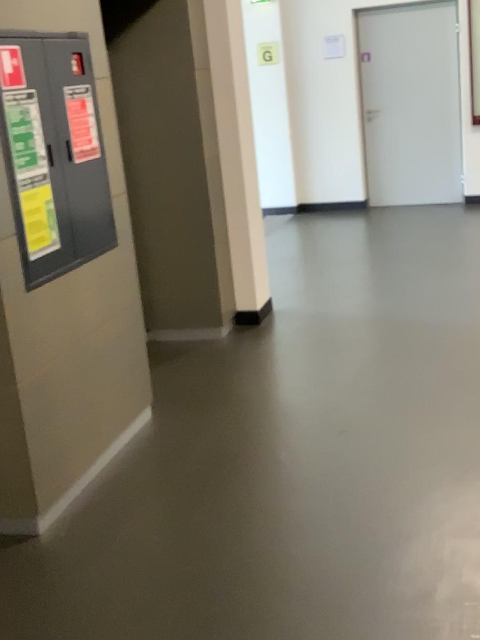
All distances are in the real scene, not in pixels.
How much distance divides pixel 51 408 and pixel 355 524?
119cm

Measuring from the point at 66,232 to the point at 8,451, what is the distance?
2.82 feet

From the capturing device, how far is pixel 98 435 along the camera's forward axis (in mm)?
3551

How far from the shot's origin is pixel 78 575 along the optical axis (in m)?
2.86

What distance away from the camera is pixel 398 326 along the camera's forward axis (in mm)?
4924

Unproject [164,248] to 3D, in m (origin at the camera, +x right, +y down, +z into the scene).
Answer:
(-0.45, -0.43, 4.96)

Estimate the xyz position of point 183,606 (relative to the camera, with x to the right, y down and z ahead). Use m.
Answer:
(-0.17, 0.87, 2.63)

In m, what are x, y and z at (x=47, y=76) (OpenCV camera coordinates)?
(-0.73, -0.92, 3.13)

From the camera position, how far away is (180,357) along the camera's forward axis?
190 inches

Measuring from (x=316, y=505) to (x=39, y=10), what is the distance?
82.3 inches

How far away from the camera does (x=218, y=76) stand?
4807mm

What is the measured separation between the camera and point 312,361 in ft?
14.9

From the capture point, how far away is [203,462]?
3.54 meters

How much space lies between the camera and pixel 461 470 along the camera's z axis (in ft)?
10.6

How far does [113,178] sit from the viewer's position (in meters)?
3.71
